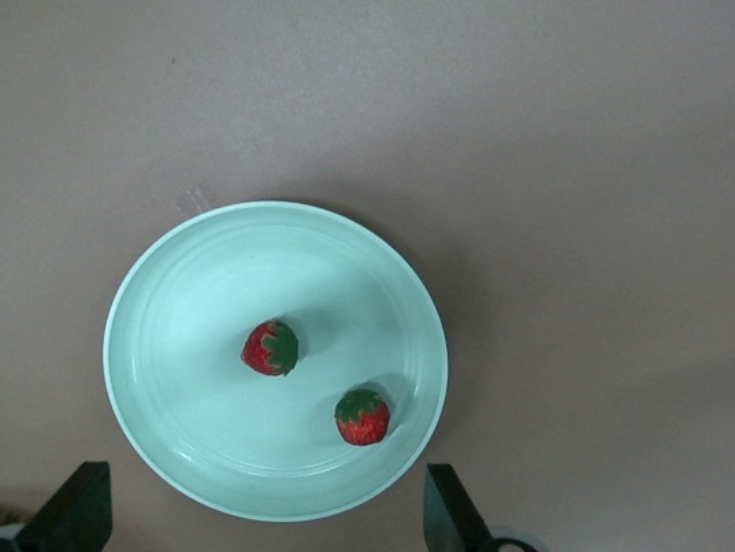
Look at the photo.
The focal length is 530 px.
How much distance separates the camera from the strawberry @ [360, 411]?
Looks like 30.1 cm.

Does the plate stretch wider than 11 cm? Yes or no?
Yes

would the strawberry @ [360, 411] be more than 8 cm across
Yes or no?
No

